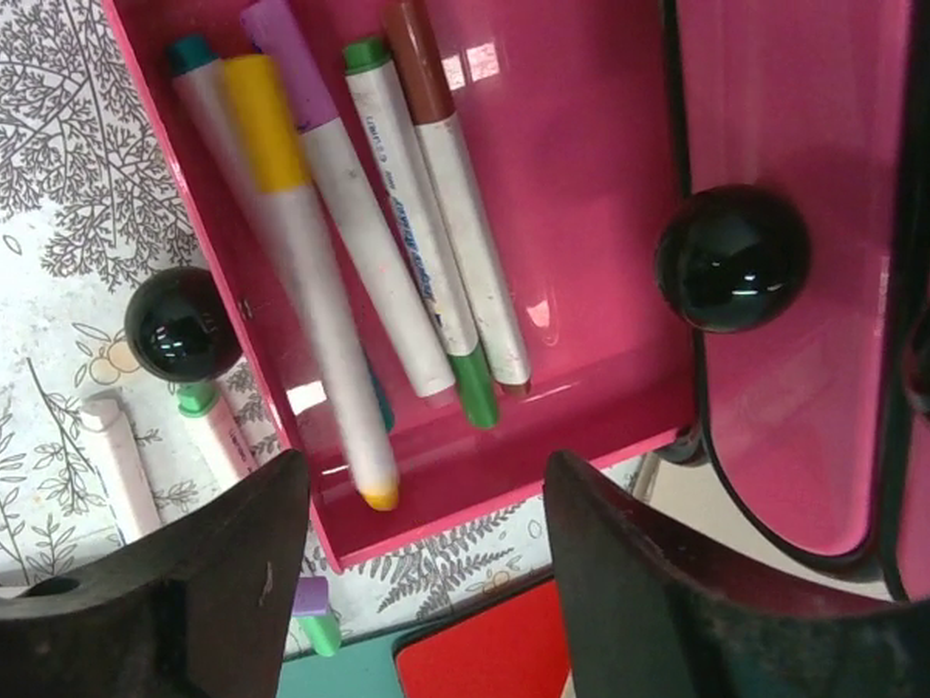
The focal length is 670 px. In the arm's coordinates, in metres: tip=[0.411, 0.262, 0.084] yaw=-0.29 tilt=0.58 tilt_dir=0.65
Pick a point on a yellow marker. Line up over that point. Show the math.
Yellow marker: pixel (251, 84)
Where the gripper would land: (372, 387)
Gap right in the picture ≈ -0.023 m
Gap up in the picture ≈ 0.077 m
Picture right, in the arm's axes = (cos(yaw), sin(yaw)) = (cos(-0.29), sin(-0.29)) = (0.958, -0.286)
Picture up, in the arm's axes = (-sin(yaw), cos(yaw)) = (0.286, 0.958)
Move = gap right * picture right + gap up * picture up = -0.023 * (0.958, -0.286) + 0.077 * (0.286, 0.958) = (0.000, 0.080) m
Target = tip + move = (0.411, 0.262) + (0.000, 0.080) = (0.411, 0.342) m
Length of the move = sqrt(0.000^2 + 0.080^2) = 0.080 m
Lined up before the move (within 0.02 m)? 0.080 >= 0.02, so no
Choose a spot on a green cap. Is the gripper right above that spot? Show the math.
Green cap: pixel (365, 53)
Where the gripper would land: (372, 387)
Gap right in the picture ≈ 0.006 m
Gap up in the picture ≈ 0.083 m
Picture right, in the arm's axes = (cos(yaw), sin(yaw)) = (cos(-0.29), sin(-0.29)) = (0.958, -0.286)
Picture up, in the arm's axes = (-sin(yaw), cos(yaw)) = (0.286, 0.958)
Move = gap right * picture right + gap up * picture up = 0.006 * (0.958, -0.286) + 0.083 * (0.286, 0.958) = (0.029, 0.078) m
Target = tip + move = (0.411, 0.262) + (0.029, 0.078) = (0.440, 0.340) m
Length of the move = sqrt(0.029^2 + 0.078^2) = 0.083 m
Lined up (within 0.02 m)? 0.083 >= 0.02, so no
